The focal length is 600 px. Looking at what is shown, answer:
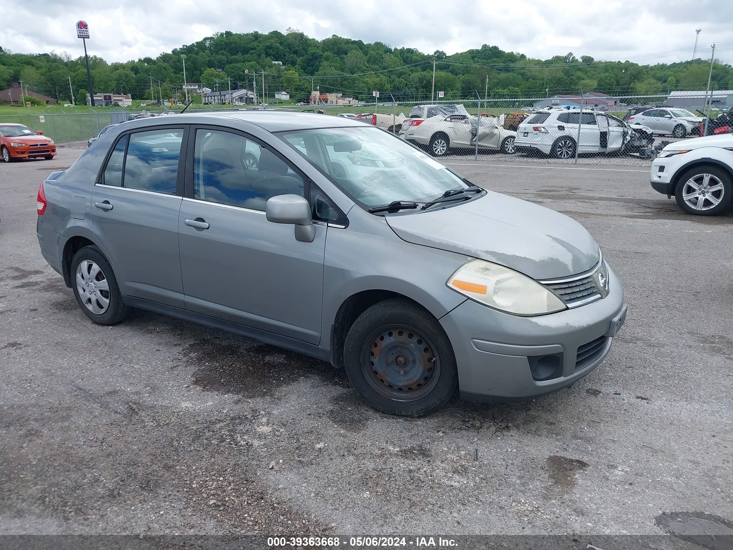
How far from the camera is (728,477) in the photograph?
2883mm

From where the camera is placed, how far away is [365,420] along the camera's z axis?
3.44 m

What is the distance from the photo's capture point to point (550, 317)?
122 inches

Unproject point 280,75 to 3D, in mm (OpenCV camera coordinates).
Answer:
(-11221, -26158, 79312)

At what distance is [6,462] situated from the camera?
3.06 meters

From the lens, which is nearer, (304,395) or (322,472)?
(322,472)

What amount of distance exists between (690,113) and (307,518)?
3430 centimetres

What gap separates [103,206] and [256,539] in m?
3.07

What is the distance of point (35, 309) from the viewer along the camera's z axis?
542 centimetres

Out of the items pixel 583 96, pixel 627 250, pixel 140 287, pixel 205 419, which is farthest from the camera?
pixel 583 96

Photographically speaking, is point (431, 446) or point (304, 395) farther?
point (304, 395)

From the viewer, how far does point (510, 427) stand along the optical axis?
11.0ft

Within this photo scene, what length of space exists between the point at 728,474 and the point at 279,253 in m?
2.62

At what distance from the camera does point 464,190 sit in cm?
430

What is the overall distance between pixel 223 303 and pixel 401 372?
4.46 ft

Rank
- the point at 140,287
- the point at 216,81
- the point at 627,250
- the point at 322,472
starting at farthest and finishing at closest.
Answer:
the point at 216,81 → the point at 627,250 → the point at 140,287 → the point at 322,472

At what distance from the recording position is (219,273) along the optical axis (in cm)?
396

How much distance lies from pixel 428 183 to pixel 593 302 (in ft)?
4.66

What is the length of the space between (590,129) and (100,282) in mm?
17082

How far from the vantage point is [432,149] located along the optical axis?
21.1m

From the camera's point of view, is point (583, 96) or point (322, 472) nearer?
point (322, 472)

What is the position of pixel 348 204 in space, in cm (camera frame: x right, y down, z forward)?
(-11, -41, 350)

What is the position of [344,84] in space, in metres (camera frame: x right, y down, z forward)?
(-2.84, -24.47, 77.75)
